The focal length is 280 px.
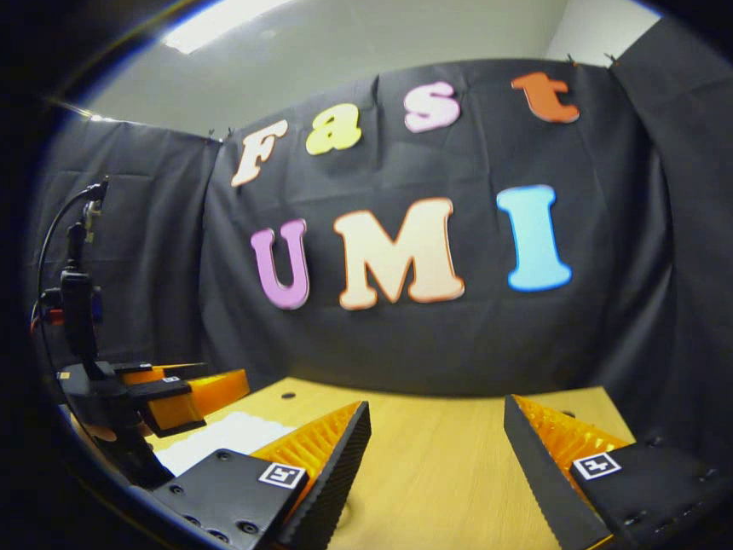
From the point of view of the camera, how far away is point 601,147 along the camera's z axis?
1.618 ft

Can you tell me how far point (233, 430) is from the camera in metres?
0.609

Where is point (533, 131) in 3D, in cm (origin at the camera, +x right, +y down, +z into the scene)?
(45.7, -50.1, 59.2)

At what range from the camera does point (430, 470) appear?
1.293 feet

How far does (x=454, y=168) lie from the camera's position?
27.55 inches

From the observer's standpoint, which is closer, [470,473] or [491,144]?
[470,473]

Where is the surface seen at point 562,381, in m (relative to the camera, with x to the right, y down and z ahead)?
(0.515, 0.336, 0.546)

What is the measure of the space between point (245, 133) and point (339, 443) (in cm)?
149.0

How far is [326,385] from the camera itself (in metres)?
0.889

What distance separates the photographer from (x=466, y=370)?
66.1 centimetres

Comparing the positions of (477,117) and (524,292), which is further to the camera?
(477,117)

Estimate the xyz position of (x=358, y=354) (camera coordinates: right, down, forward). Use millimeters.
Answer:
(-32, 271, 800)

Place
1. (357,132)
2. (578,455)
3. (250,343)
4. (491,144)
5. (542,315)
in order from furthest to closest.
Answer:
(250,343) → (357,132) → (491,144) → (542,315) → (578,455)

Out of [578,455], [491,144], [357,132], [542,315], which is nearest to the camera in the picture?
[578,455]

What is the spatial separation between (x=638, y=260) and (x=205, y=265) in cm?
160.9

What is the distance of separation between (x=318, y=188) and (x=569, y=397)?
1042mm

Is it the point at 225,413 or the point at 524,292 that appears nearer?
the point at 524,292

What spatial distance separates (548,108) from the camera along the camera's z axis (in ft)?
1.844

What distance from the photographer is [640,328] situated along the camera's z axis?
46.4 centimetres

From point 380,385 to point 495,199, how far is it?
70.6cm

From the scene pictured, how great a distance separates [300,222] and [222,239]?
0.452 m

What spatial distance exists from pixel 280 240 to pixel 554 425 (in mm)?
927

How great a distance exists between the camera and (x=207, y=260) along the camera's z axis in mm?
1086
